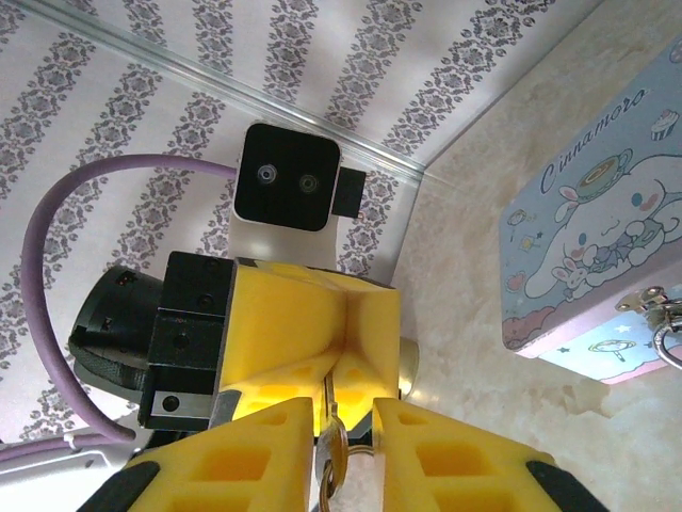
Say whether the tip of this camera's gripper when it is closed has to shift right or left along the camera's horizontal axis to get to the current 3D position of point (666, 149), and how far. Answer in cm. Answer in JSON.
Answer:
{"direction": "right", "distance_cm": 15.6}

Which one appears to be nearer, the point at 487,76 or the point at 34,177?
the point at 487,76

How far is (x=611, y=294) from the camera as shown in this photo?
7.84 inches

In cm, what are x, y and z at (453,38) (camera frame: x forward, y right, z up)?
(58.6, 15.8, 31.2)

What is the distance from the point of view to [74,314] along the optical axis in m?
0.735

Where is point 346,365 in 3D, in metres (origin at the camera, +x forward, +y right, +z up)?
(0.108, 0.001, -0.027)

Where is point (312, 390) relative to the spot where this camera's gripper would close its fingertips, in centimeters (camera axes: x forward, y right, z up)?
(1.4, -0.8, 0.2)

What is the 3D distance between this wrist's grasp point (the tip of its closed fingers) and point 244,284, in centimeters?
4.0

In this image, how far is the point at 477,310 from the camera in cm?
46.2

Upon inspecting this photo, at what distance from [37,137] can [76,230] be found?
0.631 ft

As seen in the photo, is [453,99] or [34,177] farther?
[34,177]

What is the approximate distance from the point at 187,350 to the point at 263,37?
0.694 metres

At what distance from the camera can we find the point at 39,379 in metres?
0.704

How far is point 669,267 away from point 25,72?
1019 millimetres

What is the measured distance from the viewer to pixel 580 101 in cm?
42.2

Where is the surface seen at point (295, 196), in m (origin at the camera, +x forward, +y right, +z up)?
(0.179, -0.019, 0.027)

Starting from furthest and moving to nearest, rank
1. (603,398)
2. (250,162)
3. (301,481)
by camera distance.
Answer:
(603,398), (250,162), (301,481)

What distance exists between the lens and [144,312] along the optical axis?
0.239 metres

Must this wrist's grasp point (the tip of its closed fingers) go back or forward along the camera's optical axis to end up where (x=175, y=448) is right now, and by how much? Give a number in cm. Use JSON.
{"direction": "back", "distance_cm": 2.5}

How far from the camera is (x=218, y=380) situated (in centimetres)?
10.6

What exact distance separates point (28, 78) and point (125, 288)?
0.793m

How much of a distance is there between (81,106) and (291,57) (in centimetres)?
42.1

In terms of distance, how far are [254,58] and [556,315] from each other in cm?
72.9

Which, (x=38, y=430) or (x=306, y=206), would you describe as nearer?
(x=306, y=206)

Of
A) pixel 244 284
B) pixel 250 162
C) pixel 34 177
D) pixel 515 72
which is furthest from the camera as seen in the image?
pixel 34 177

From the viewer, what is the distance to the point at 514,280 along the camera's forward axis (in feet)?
0.929

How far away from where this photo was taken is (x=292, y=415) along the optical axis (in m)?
0.080
